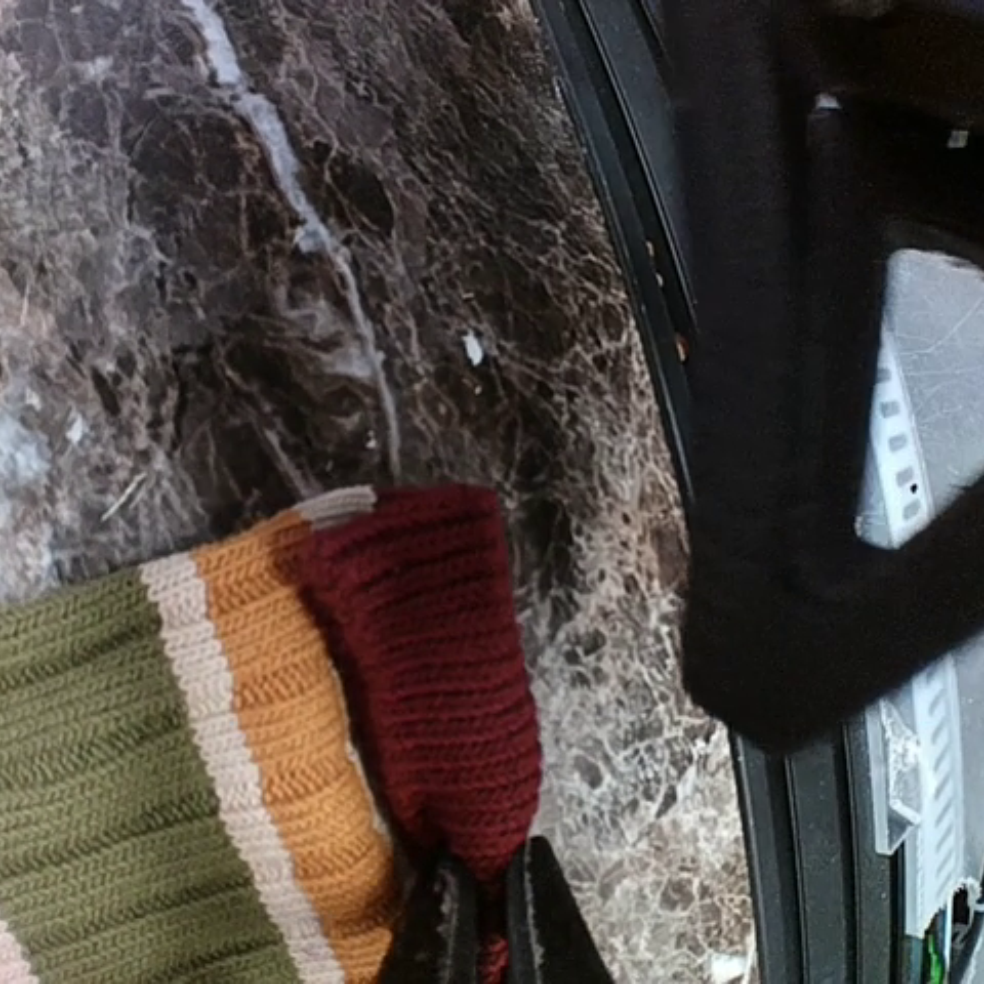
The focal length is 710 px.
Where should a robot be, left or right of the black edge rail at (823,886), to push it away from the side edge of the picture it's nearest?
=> right
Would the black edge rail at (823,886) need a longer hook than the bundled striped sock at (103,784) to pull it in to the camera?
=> yes
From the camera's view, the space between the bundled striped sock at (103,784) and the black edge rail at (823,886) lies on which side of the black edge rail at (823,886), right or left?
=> left
